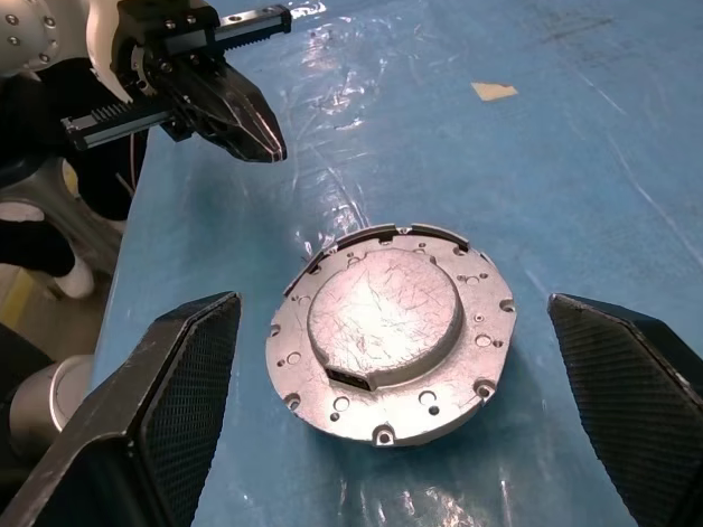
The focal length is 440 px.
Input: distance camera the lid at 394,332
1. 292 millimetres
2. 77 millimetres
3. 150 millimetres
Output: 3
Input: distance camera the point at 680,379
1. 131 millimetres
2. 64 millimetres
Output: 2
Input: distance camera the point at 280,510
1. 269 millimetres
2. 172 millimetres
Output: 2
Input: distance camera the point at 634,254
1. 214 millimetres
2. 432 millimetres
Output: 1
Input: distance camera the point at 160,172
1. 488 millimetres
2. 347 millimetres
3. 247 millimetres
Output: 2
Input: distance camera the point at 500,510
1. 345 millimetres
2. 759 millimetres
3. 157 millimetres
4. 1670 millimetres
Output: 3
